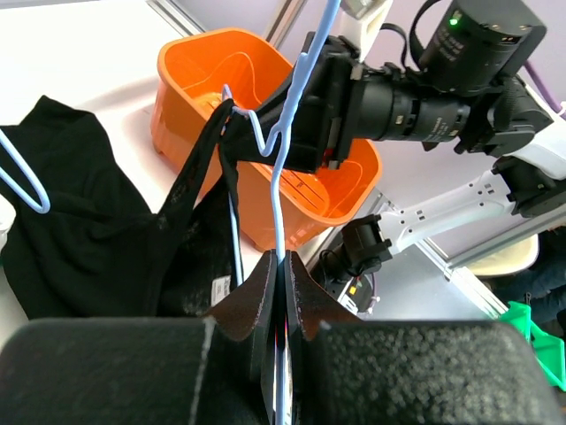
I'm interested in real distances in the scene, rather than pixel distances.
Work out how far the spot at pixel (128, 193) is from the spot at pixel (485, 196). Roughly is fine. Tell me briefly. Straight line: 0.53m.
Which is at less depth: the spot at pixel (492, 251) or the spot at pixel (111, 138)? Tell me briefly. It's the spot at pixel (111, 138).
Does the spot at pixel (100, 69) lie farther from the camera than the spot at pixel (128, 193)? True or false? True
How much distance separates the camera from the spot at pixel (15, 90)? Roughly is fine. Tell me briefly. Approximately 0.54m.
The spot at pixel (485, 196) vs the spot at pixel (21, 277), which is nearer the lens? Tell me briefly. The closer one is the spot at pixel (21, 277).
